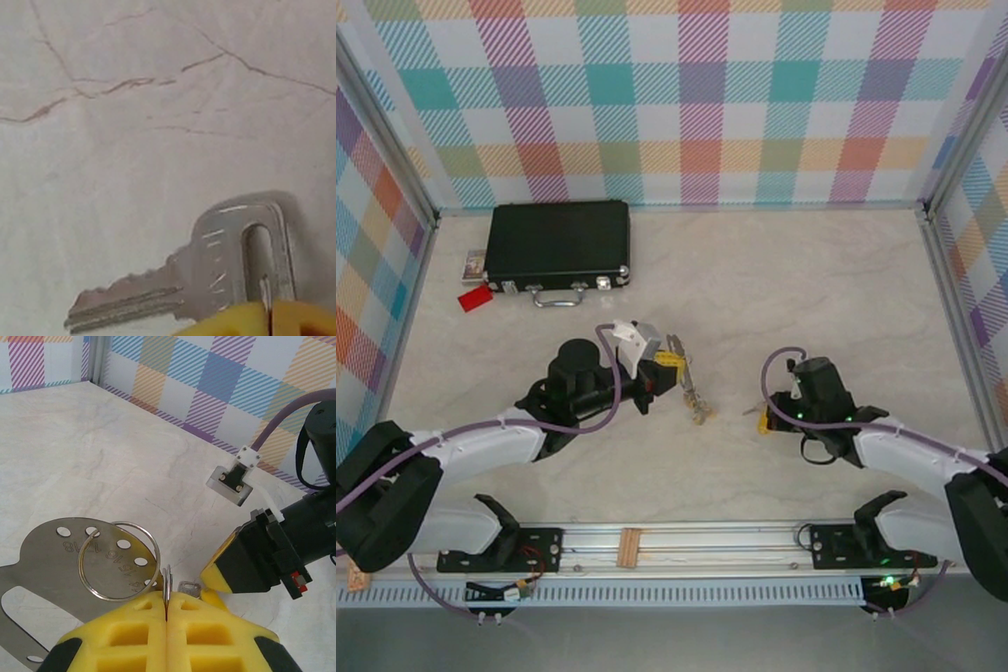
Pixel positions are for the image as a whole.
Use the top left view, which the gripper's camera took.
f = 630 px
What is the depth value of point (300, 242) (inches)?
4.3 inches

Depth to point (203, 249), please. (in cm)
11.9 centimetres

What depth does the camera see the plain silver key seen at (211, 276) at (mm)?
118 millimetres

